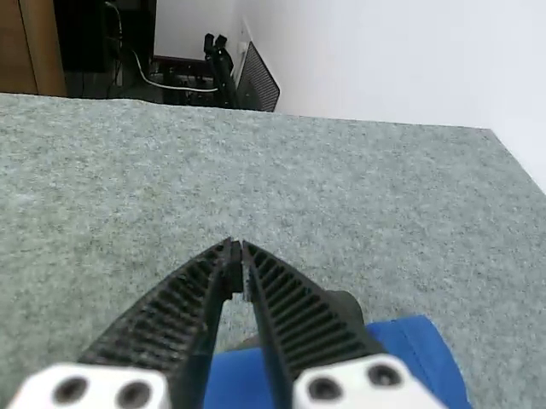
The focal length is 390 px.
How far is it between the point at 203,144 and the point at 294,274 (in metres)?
0.224

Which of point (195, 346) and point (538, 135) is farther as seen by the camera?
point (538, 135)

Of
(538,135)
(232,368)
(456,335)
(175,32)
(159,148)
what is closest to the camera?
(232,368)

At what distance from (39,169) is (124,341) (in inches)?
8.76

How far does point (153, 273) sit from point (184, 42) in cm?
113.5

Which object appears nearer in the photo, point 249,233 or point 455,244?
point 249,233

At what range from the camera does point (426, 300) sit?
26.7cm

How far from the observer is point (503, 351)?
0.255 metres

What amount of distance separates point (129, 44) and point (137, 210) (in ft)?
3.972

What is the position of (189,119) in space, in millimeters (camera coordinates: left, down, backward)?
(67, -69, -334)

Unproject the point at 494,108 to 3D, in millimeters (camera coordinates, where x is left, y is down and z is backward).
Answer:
(-252, -101, -432)

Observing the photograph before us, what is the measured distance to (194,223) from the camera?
26.5 centimetres

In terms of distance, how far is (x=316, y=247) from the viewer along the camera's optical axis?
27.6 cm

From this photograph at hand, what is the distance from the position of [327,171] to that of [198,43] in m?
1.039

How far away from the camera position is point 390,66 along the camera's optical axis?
57.4 cm

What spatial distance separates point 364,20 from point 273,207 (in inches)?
18.28

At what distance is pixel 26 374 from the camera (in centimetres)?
18.5

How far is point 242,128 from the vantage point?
34.3 centimetres

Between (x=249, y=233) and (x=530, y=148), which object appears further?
(x=530, y=148)

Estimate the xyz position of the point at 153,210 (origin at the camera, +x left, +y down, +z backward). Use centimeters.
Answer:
(7.8, 0.8, -26.4)

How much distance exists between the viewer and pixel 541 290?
29.7cm

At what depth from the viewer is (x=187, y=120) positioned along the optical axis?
332 mm

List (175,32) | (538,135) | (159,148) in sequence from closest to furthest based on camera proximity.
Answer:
(159,148) < (538,135) < (175,32)
